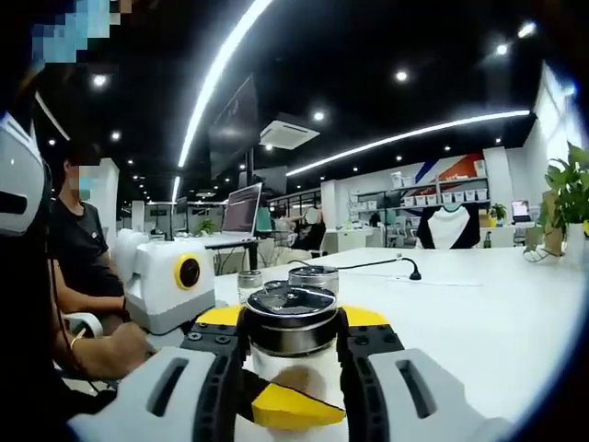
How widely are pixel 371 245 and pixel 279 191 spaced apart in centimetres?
265.2

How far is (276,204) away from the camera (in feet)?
18.620

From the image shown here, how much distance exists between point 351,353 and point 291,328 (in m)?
0.033

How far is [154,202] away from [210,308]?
6.100 m

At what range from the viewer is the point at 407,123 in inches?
123.01

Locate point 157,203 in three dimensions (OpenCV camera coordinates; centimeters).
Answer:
(-395.5, -52.9, 472.8)

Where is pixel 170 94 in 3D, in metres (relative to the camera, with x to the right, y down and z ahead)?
(-1.759, -1.833, 1.956)

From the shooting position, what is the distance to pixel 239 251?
117.2 centimetres

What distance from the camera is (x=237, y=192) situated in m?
1.008

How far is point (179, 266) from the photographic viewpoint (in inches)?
4.62

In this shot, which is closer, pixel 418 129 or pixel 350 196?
pixel 418 129

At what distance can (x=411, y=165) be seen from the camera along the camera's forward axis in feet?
15.579

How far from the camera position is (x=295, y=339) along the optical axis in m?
0.083

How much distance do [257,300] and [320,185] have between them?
5.894 m

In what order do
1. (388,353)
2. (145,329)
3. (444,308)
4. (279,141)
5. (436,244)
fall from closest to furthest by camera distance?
1. (388,353)
2. (145,329)
3. (444,308)
4. (436,244)
5. (279,141)

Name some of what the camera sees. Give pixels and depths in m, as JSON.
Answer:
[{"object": "metal lid", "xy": [291, 318], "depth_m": 0.085}]

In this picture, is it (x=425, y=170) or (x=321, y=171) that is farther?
(x=321, y=171)

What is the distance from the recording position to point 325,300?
0.106m
